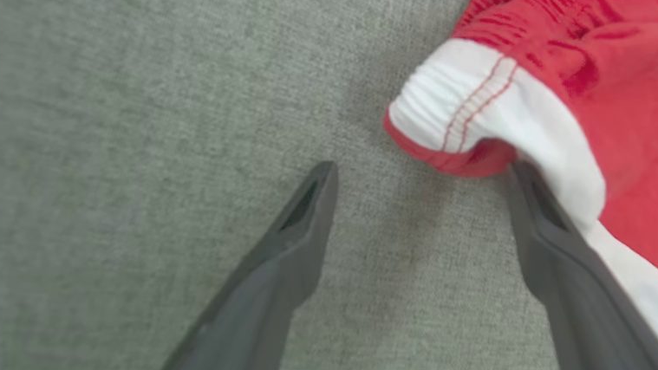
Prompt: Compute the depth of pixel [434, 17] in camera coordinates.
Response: Pixel [434, 17] appears at a camera distance of 10.7 centimetres.

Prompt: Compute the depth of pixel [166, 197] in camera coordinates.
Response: Pixel [166, 197] appears at a camera distance of 9.2 centimetres.

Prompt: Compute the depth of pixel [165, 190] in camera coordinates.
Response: Pixel [165, 190] appears at a camera distance of 9.2 centimetres.

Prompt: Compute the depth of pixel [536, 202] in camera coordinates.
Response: Pixel [536, 202] appears at a camera distance of 8.1 centimetres.

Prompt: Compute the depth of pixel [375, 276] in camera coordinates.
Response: Pixel [375, 276] appears at a camera distance of 10.8 centimetres.

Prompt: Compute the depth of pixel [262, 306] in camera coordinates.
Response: Pixel [262, 306] appears at a camera distance of 7.3 centimetres.

